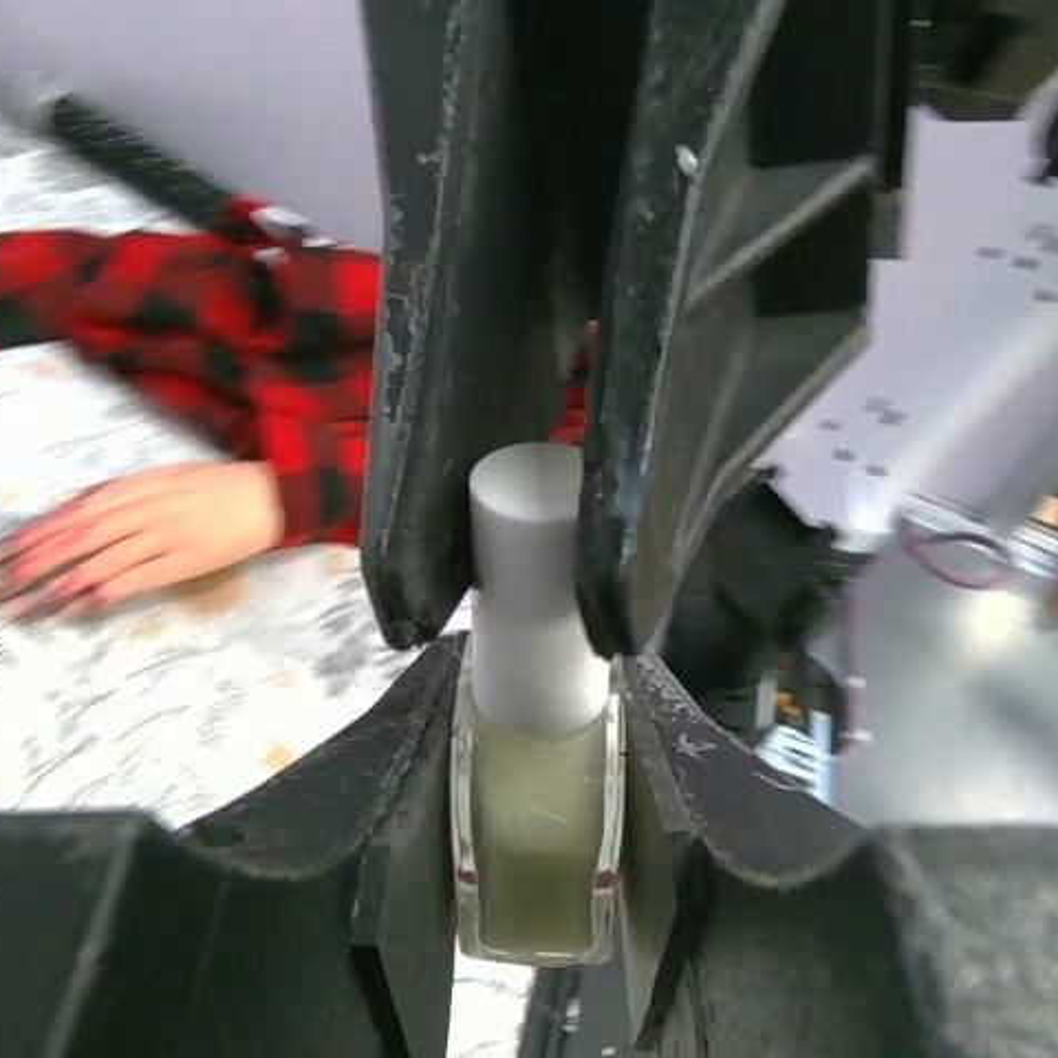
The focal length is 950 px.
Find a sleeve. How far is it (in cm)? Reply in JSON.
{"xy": [122, 298], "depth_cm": 61.4}
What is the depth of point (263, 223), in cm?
66.7
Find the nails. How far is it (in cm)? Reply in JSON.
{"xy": [27, 578], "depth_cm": 47.8}
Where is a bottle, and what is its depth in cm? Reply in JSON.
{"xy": [536, 847], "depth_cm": 10.9}
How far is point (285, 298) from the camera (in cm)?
60.7
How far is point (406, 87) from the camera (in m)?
0.097
